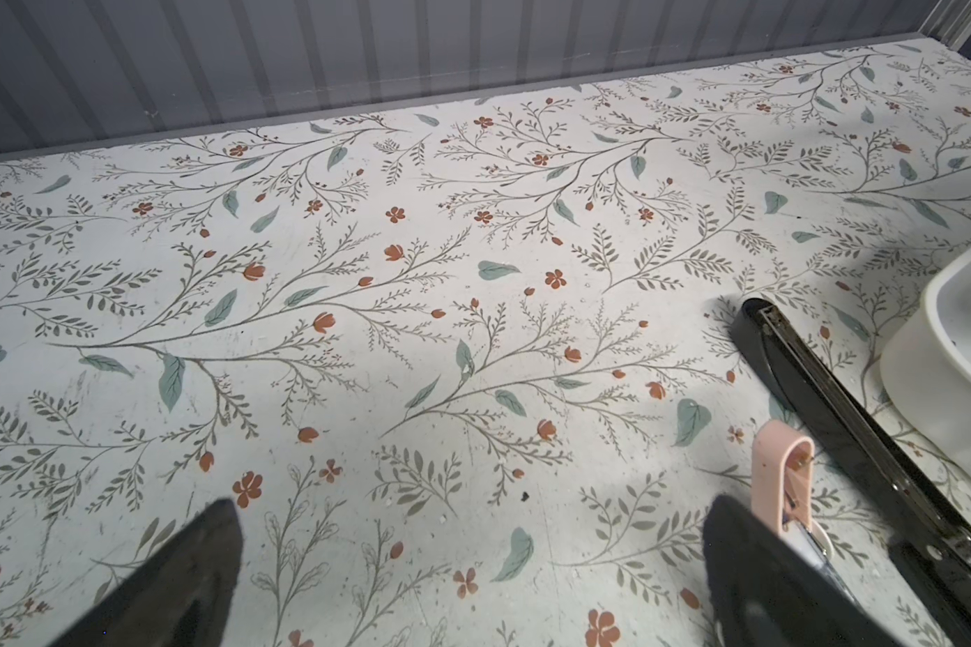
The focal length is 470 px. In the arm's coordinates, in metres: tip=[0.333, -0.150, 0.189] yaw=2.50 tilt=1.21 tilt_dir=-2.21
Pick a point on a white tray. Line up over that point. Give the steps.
White tray: at (960, 415)
Going straight down, the gripper lands at: (467, 637)
Gap right in the picture ≈ 0.272 m
Gap up in the picture ≈ 0.084 m
Picture right, in the arm's axes = (cos(yaw), sin(yaw)) = (cos(2.50), sin(2.50)) = (-0.801, 0.598)
Picture up, in the arm's axes = (-sin(yaw), cos(yaw)) = (-0.598, -0.801)
Move = gap right · picture right + gap up · picture up = 0.272 · (-0.801, 0.598) + 0.084 · (-0.598, -0.801) = (-0.268, 0.095) m
New position = tip + move = (0.333, -0.150) + (-0.268, 0.095) = (0.065, -0.055) m
Distance to move = √((-0.268)² + 0.095²) = 0.284 m
Already lined up (within 0.02 m)? 0.284 ≥ 0.02, so no
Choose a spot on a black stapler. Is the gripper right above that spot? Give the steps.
Black stapler: at (851, 438)
Going straight down, the gripper lands at: (467, 637)
Gap right in the picture ≈ 0.213 m
Gap up in the picture ≈ 0.077 m
Picture right, in the arm's axes = (cos(yaw), sin(yaw)) = (cos(2.50), sin(2.50)) = (-0.801, 0.598)
Picture up, in the arm's axes = (-sin(yaw), cos(yaw)) = (-0.598, -0.801)
Move = gap right · picture right + gap up · picture up = 0.213 · (-0.801, 0.598) + 0.077 · (-0.598, -0.801) = (-0.217, 0.066) m
New position = tip + move = (0.333, -0.150) + (-0.217, 0.066) = (0.116, -0.084) m
Distance to move = √((-0.217)² + 0.066²) = 0.227 m
Lined up (within 0.02 m)? 0.227 ≥ 0.02, so no
